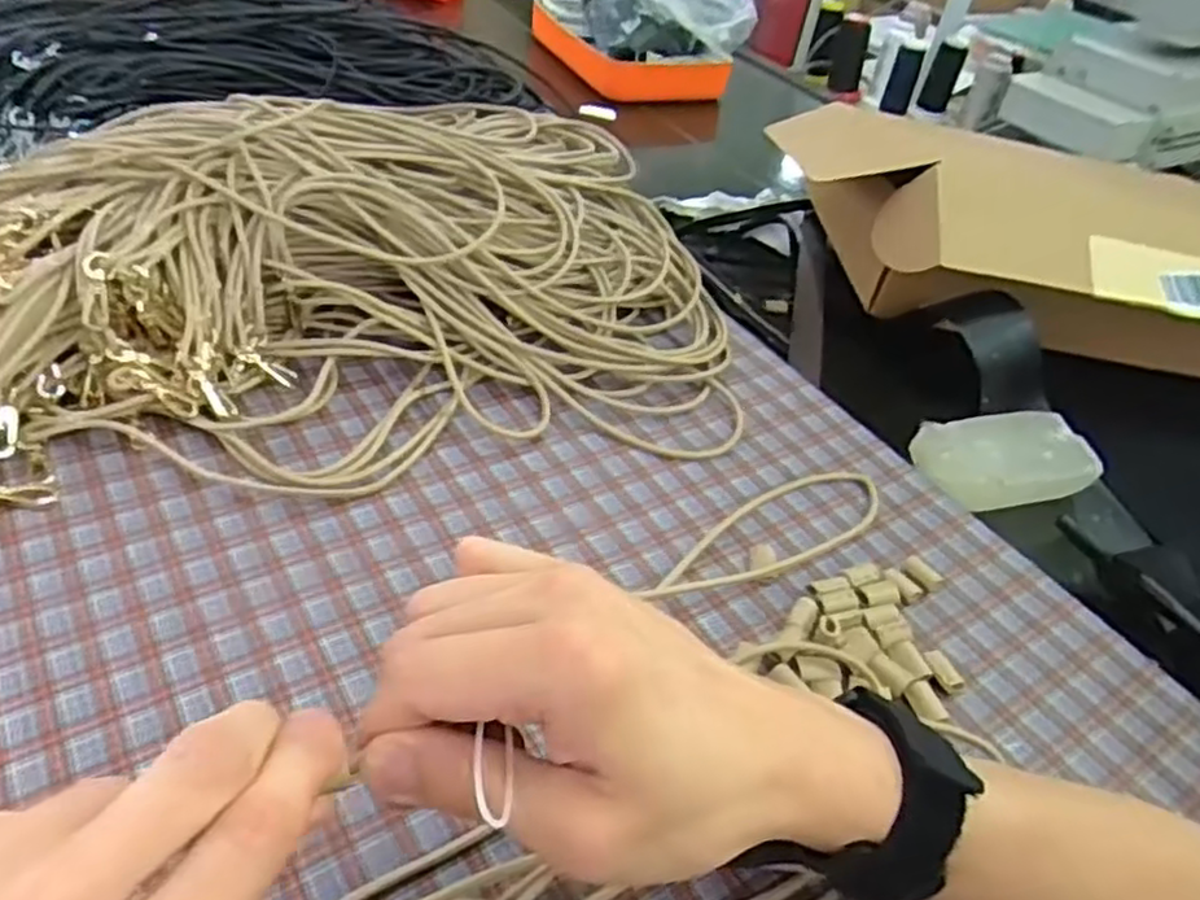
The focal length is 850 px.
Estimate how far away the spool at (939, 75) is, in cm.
124.6
